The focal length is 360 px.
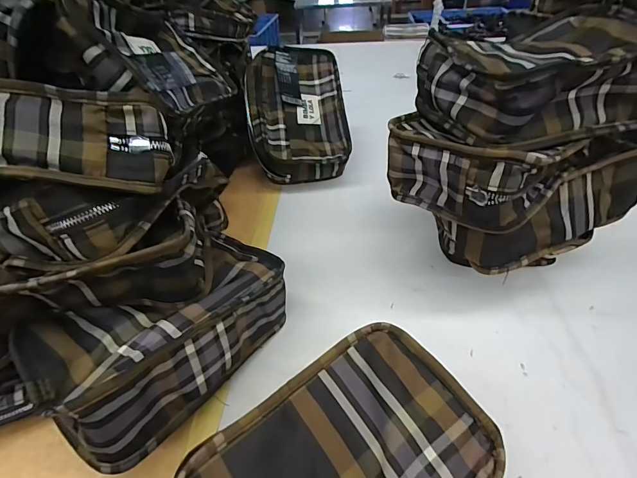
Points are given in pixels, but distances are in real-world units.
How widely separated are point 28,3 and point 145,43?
117 mm

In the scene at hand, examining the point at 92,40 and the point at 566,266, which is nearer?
the point at 92,40

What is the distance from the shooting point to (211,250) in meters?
0.342

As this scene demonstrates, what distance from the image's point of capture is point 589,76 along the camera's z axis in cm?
25.3

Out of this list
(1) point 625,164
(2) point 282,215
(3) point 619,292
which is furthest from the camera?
(2) point 282,215

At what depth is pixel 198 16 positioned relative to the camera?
454 millimetres

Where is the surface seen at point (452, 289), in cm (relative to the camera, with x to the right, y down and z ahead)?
(13.8, 5.2, 37.4)

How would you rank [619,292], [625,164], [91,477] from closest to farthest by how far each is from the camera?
[91,477] < [625,164] < [619,292]

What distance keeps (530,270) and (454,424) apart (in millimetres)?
230

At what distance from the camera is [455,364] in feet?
1.024

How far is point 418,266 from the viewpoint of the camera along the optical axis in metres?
0.405

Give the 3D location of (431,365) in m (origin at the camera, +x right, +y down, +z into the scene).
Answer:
(0.077, 0.086, 0.248)

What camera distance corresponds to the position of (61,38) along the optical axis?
0.908 feet

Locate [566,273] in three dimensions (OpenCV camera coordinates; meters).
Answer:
(0.261, 0.036, 0.382)

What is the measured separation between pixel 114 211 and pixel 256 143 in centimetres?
29.5

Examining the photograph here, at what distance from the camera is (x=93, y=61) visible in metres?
0.282

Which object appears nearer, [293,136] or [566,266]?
[566,266]

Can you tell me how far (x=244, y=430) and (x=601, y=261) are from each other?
0.408m

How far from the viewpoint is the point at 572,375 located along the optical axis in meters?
0.299

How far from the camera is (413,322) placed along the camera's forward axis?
0.350 metres

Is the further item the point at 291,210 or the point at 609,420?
the point at 291,210

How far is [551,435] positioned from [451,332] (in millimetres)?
103

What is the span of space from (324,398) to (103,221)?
7.56 inches
